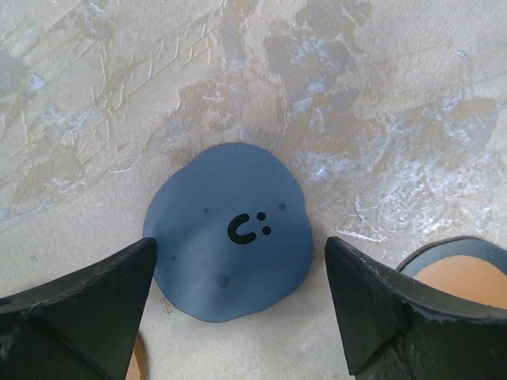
Q: which way should the gripper go, right or left, to give the orange-brown round wooden coaster seen at (138, 367) more room?
A: right
Q: Relative to the blue coaster seen at (227, 222), tell me if the orange-brown round wooden coaster seen at (138, 367) is right or left in the image.
A: left
Q: The direction from the orange-brown round wooden coaster seen at (138, 367) to the blue coaster seen at (227, 222) in the image: down or up?
A: up
